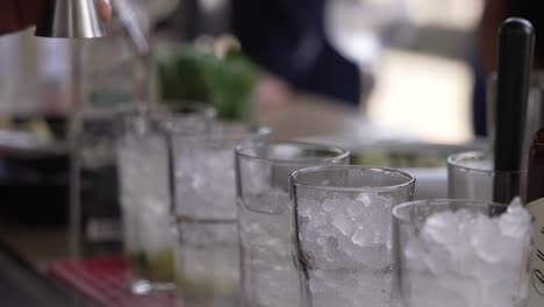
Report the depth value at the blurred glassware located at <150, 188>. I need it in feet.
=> 4.2 ft
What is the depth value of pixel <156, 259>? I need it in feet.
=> 4.2 ft
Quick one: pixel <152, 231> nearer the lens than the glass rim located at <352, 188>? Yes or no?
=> no
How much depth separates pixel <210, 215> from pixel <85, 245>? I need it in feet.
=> 0.9 ft
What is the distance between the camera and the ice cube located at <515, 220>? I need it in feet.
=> 2.6 ft
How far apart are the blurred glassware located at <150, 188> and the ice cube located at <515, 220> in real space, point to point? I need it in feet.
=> 1.7 ft
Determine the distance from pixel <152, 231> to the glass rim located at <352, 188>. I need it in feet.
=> 1.4 ft
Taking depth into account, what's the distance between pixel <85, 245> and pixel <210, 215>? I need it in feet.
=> 1.0 ft
